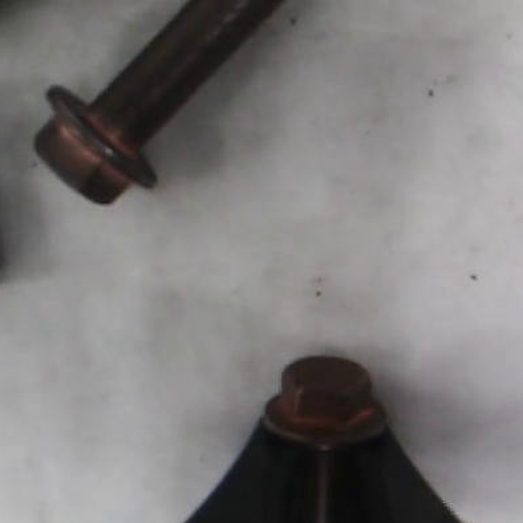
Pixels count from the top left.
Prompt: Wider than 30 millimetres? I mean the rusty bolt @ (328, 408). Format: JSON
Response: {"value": false}

